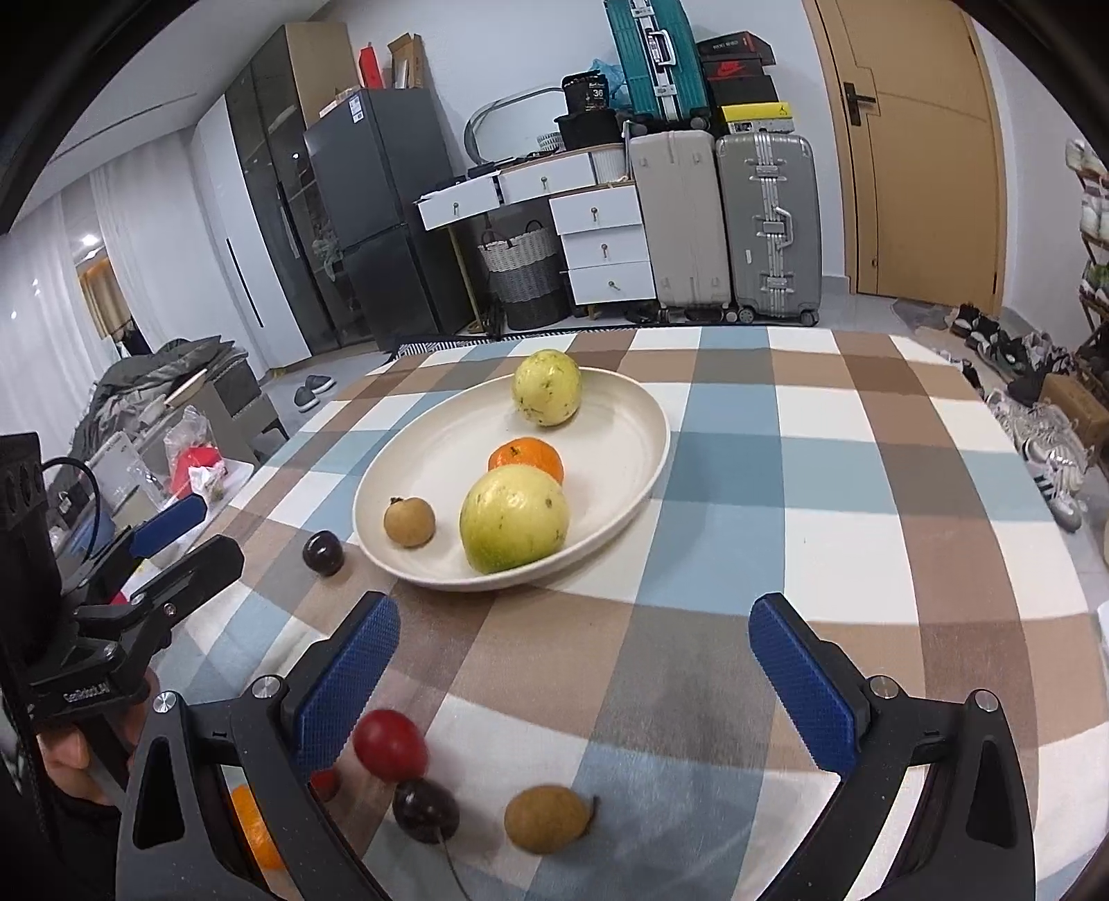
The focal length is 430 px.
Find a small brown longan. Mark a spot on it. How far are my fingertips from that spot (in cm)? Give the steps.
Where the fingertips would meet: at (577, 596), depth ~ 12.9 cm
Small brown longan: at (409, 520), depth ~ 24.3 cm
Forward = object depth - fingertip depth = 24.3 - 12.9 = 11.4 cm
Right of the fingertips ~ -10.1 cm
Down from the fingertips ~ -1.2 cm
Distance = sqrt(forward**2 + right**2 + down**2) = sqrt(11.4**2 + (-10.1)**2 + (-1.2)**2) = 15.3 cm
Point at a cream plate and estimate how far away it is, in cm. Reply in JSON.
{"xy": [624, 416], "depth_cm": 30.7}
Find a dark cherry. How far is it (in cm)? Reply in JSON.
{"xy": [425, 809], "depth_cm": 11.3}
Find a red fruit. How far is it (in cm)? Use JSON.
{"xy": [389, 745], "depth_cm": 13.4}
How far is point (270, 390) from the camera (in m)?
3.009
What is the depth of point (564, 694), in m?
0.168
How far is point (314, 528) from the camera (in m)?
0.304
